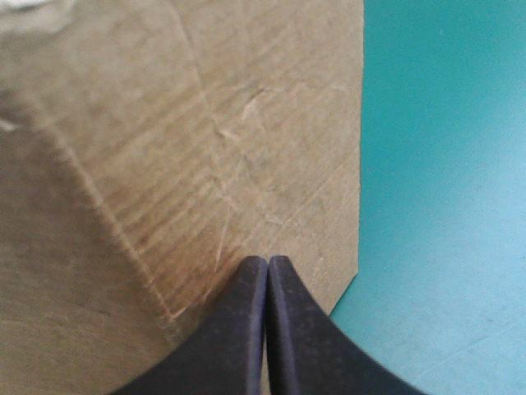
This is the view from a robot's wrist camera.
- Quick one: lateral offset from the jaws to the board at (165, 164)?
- 0.020 meters to the left.
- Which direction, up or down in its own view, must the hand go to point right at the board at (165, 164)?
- Direction: up.
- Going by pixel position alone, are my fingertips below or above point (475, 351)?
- The fingertips appear above point (475, 351) in the image.
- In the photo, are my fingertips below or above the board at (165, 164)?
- In the photo, the fingertips are below the board at (165, 164).
